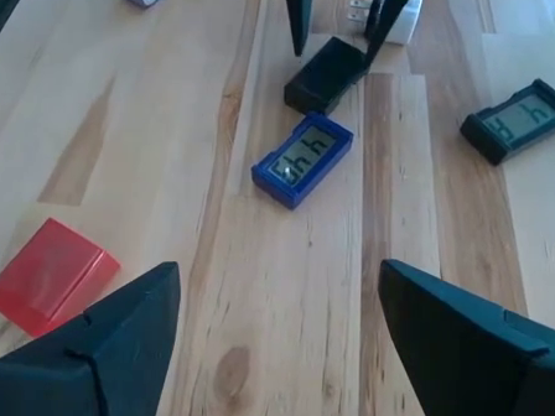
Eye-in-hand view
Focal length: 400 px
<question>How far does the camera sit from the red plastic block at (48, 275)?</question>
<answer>Depth: 20.6 centimeters.</answer>
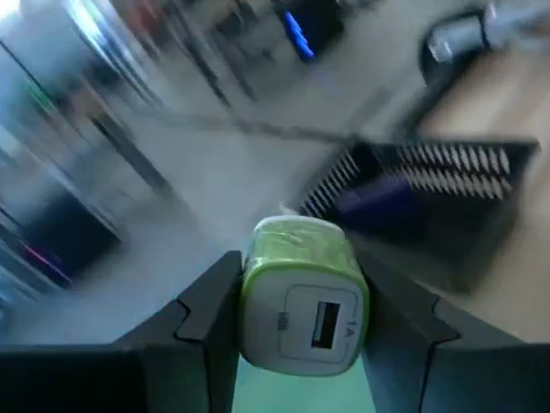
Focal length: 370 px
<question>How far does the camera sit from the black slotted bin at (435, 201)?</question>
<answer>Depth: 32.5 centimeters.</answer>
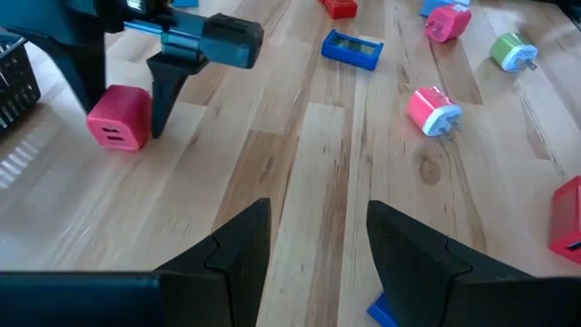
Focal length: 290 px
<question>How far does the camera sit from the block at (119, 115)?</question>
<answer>Depth: 20.8 centimeters.</answer>
